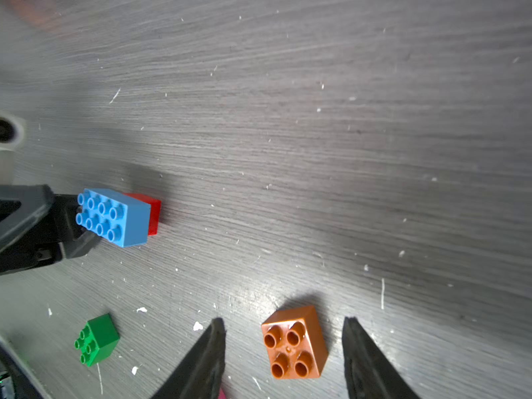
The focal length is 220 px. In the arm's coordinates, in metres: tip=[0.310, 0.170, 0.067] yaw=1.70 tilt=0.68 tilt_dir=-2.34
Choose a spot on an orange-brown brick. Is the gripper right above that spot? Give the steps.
Orange-brown brick: pixel (295, 342)
Where the gripper would land: (328, 290)
Gap right in the picture: about -0.014 m
Gap up in the picture: about -0.025 m
Picture right, in the arm's axes = (cos(yaw), sin(yaw)) = (cos(1.70), sin(1.70)) = (-0.129, 0.992)
Picture up, in the arm's axes = (-sin(yaw), cos(yaw)) = (-0.992, -0.129)
Move = gap right * picture right + gap up * picture up = -0.014 * (-0.129, 0.992) + (-0.025) * (-0.992, -0.129) = (0.027, -0.011) m
Goal = tip + move = (0.310, 0.170) + (0.027, -0.011) = (0.337, 0.159) m
Length of the move = sqrt(0.027^2 + (-0.011)^2) = 0.029 m
Lined up (within 0.02 m)? 0.029 >= 0.02, so no
